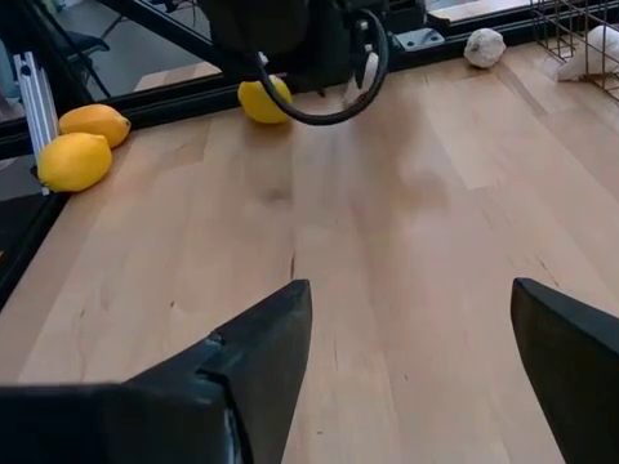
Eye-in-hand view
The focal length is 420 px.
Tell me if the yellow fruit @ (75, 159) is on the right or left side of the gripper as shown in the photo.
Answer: Left
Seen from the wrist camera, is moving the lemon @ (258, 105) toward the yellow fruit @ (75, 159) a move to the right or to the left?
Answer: Left
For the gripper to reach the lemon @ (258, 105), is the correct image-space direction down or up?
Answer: Up
